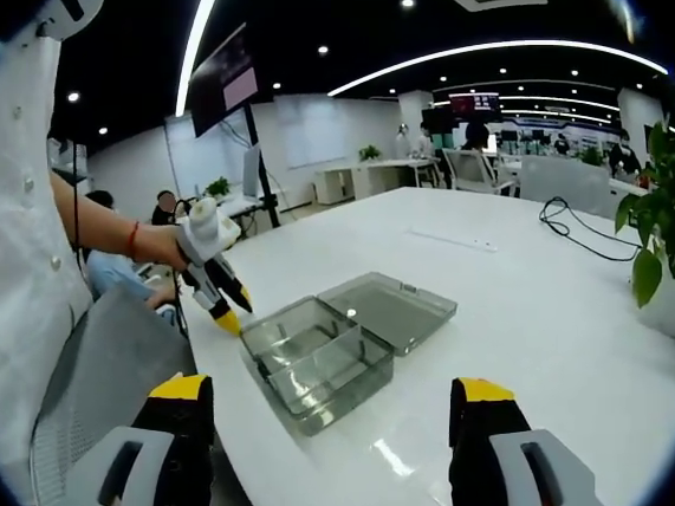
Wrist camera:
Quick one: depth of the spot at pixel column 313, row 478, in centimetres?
~14.3 cm
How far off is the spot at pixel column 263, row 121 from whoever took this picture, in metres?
~4.572 m
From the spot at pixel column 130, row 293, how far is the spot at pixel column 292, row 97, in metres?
~5.738 m
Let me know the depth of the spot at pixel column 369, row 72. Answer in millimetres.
~4185 mm
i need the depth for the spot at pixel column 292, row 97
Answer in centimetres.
~475.1 cm
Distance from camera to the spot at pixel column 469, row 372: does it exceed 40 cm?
no
